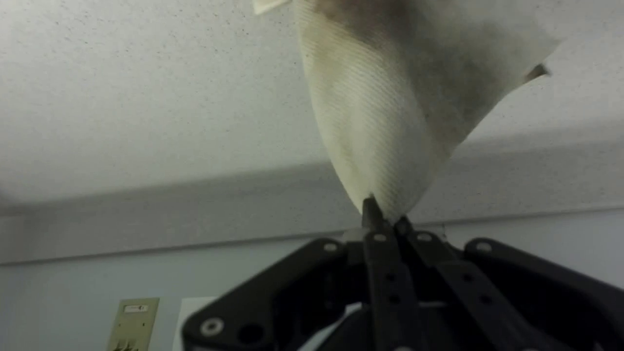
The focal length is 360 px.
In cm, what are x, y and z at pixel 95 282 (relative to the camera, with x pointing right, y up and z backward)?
(-39.0, -19.2, -64.3)

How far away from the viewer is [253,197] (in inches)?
24.06

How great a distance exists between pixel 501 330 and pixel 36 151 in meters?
0.672

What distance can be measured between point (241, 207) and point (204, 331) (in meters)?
0.537

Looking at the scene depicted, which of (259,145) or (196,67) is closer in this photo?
(196,67)

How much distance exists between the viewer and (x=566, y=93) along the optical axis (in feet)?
1.387

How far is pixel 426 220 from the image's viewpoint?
1.730 feet

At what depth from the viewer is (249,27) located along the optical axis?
1.178 feet

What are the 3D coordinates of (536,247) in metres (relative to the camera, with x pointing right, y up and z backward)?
(0.302, -0.097, -0.483)

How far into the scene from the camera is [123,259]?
2.124ft

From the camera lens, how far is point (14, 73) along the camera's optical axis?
0.418 m

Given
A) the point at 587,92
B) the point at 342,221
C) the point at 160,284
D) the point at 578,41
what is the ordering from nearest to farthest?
the point at 578,41 → the point at 587,92 → the point at 342,221 → the point at 160,284

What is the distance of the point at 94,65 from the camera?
0.405m

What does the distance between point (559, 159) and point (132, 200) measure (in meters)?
0.713

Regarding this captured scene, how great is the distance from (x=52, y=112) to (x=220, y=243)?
302 millimetres

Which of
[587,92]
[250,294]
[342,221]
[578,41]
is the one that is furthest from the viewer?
[342,221]

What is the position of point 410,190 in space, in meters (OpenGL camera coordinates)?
(0.039, -0.006, -0.145)

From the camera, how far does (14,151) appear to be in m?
0.556

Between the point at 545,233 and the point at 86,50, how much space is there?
2.002ft

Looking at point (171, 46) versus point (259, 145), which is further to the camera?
point (259, 145)

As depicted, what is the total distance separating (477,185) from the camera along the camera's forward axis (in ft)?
1.722

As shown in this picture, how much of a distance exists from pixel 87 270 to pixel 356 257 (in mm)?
702

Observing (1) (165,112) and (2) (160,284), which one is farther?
(2) (160,284)
